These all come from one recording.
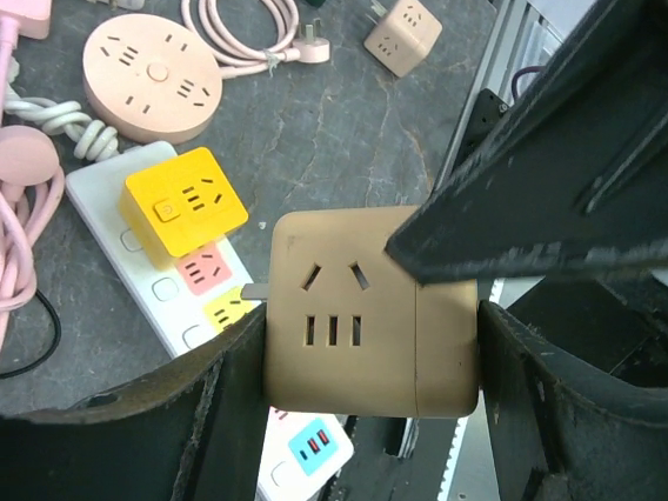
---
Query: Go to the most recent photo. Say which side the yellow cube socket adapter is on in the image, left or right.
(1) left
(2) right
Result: 1
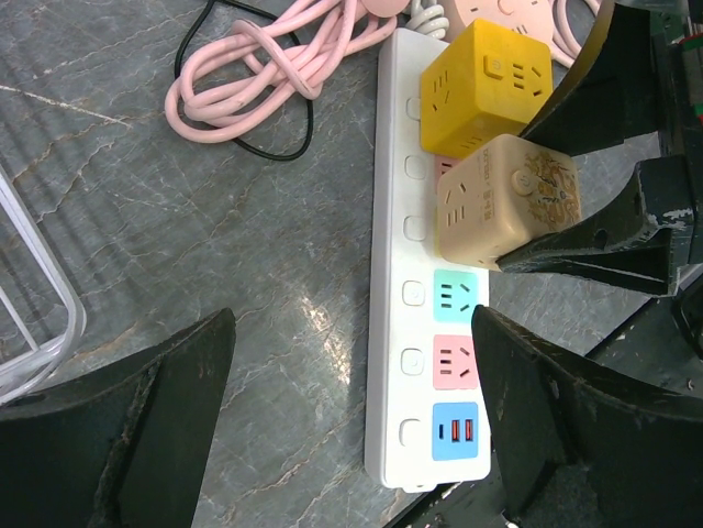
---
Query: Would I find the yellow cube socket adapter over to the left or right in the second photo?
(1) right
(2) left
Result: 1
